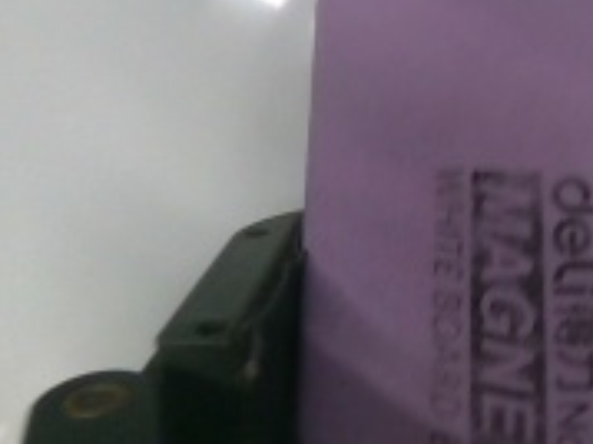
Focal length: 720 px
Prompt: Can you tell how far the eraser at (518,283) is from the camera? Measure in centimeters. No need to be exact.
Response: 8

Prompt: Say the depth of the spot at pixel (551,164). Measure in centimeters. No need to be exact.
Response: 8

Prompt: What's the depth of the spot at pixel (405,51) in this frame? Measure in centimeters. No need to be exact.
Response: 9

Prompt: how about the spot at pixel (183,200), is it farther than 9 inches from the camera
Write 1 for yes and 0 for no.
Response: 0

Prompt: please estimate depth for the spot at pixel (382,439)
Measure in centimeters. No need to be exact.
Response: 8

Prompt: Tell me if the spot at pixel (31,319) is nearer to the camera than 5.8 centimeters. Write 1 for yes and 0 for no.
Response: 0

